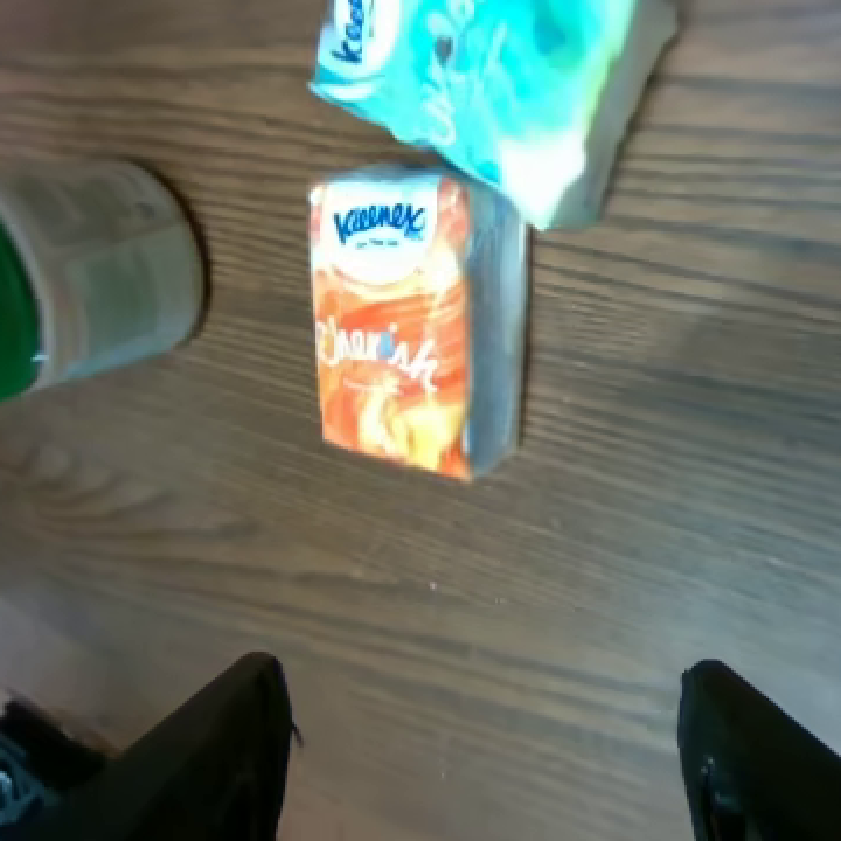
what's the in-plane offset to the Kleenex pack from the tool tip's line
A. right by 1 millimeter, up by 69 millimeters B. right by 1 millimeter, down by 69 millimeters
A.
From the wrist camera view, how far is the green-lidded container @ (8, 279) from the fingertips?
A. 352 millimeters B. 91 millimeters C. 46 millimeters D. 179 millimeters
D.
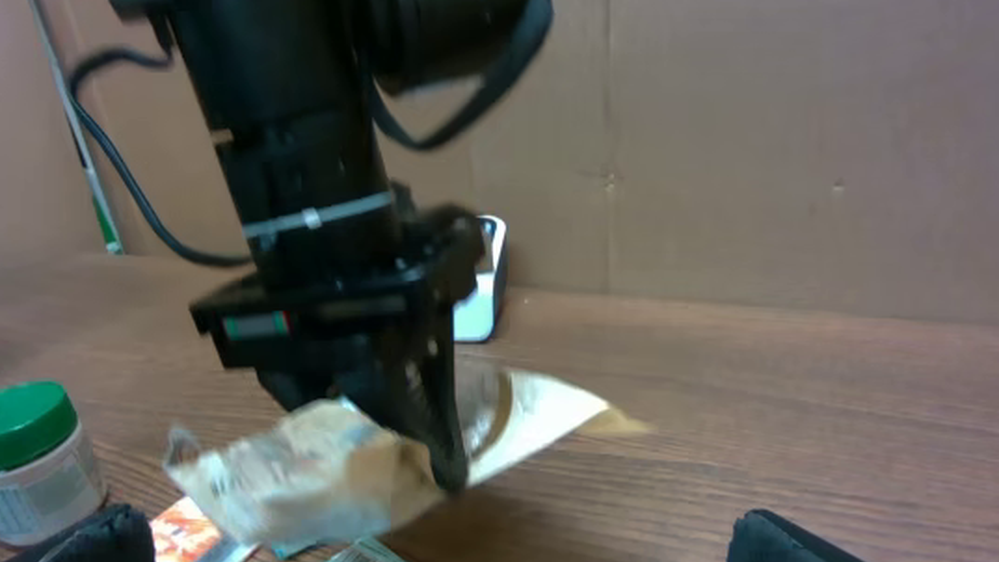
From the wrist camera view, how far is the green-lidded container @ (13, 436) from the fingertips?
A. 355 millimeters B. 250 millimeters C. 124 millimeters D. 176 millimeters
A.
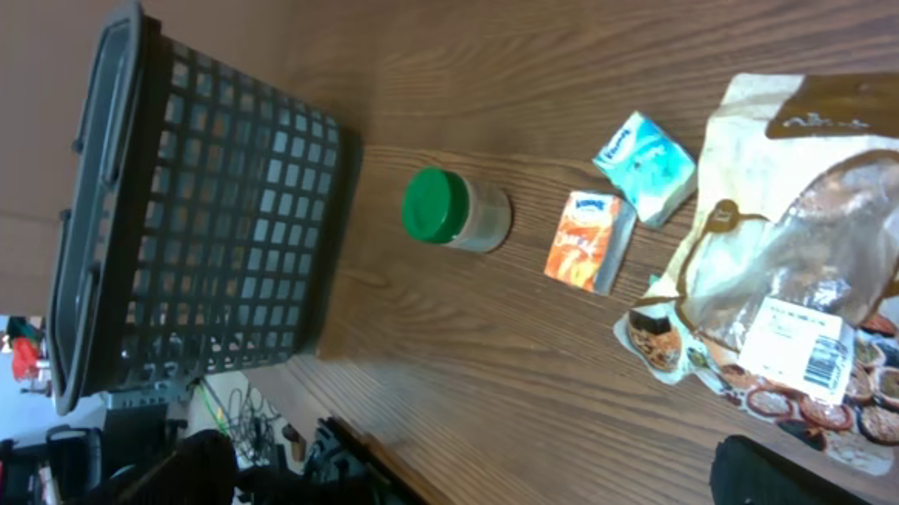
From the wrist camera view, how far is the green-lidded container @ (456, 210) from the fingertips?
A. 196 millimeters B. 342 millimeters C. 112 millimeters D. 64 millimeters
B.
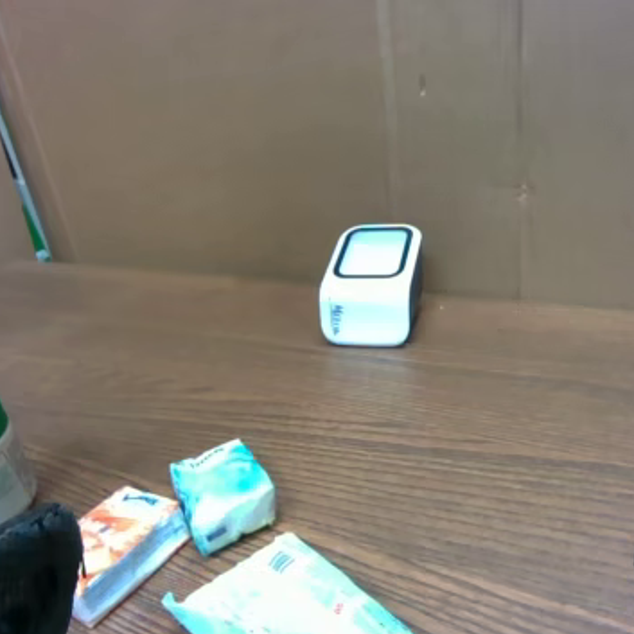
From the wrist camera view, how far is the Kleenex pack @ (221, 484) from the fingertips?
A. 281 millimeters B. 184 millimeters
A.
